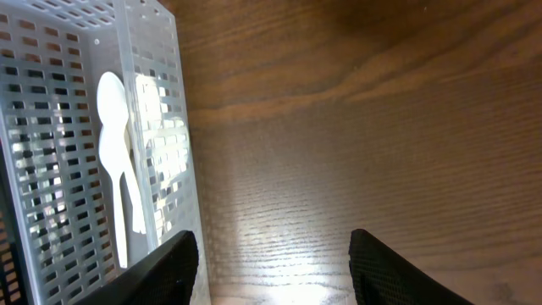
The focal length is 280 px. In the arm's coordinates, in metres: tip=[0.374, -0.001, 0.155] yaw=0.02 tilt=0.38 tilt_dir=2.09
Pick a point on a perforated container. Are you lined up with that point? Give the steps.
Perforated container: at (70, 39)
Where the gripper would land: (302, 171)
Offset right in the image ≈ -0.240 m
Offset up in the image ≈ 0.130 m
Image right, in the arm's axes = (cos(yaw), sin(yaw)) = (cos(0.02), sin(0.02)) = (1.000, 0.020)
Image up, in the arm's axes = (-sin(yaw), cos(yaw)) = (-0.020, 1.000)
Move = offset right * image right + offset up * image up = -0.240 * (1.000, 0.020) + 0.130 * (-0.020, 1.000) = (-0.243, 0.125) m
New position = tip + move = (0.374, -0.001) + (-0.243, 0.125) = (0.131, 0.124) m
Distance to move = sqrt((-0.243)^2 + 0.125^2) = 0.273 m
Lined up (within 0.02 m)? 0.273 >= 0.02, so no
